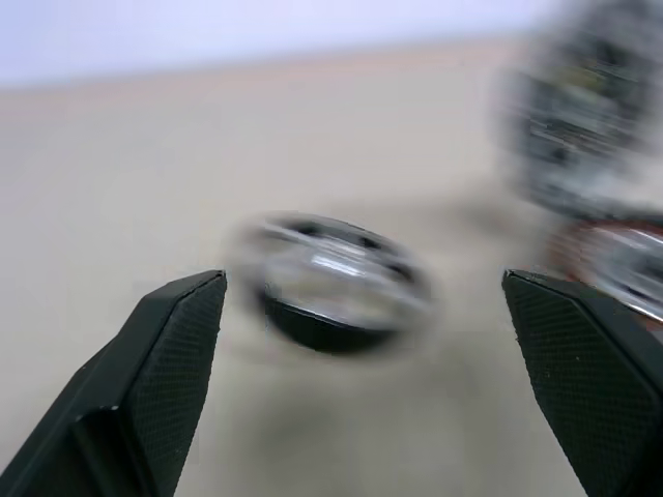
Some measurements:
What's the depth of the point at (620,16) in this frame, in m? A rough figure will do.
~0.17 m
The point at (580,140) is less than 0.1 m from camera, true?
no
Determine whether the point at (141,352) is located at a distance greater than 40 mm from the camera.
yes
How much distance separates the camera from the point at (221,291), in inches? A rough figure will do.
~4 in
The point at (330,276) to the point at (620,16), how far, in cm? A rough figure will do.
~16 cm
